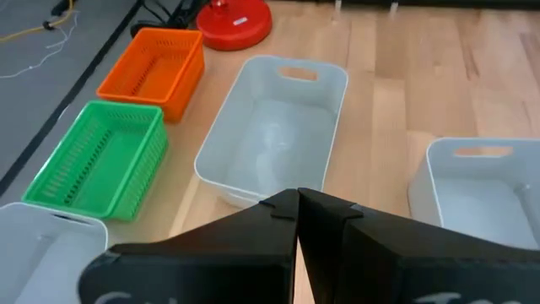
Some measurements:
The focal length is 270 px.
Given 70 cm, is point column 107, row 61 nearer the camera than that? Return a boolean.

false

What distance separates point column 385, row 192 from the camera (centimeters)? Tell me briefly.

From the lens, point column 385, row 192 is about 35.2 cm away.

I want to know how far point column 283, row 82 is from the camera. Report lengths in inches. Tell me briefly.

The distance between the lens and point column 283, row 82 is 15.9 in.

